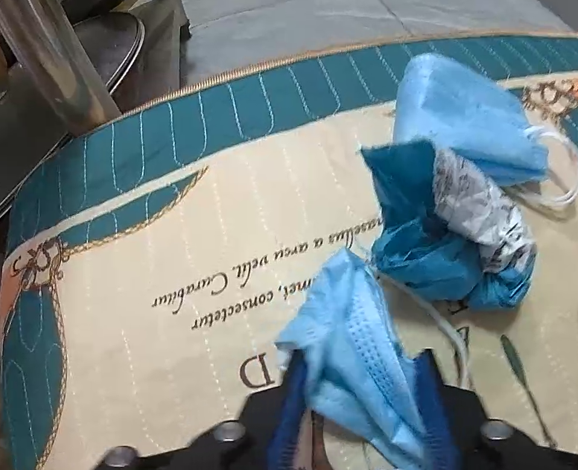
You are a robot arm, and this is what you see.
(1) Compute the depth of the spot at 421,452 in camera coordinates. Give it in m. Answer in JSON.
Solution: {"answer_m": 0.098}
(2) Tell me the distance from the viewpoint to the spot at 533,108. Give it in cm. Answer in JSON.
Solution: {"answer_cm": 17.7}
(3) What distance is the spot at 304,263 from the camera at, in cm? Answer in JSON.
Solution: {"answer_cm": 15.4}
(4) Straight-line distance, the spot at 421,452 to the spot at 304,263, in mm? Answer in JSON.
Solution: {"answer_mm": 87}
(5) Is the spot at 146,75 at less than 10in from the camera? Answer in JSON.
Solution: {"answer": false}
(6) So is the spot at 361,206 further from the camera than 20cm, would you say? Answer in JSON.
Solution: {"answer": false}
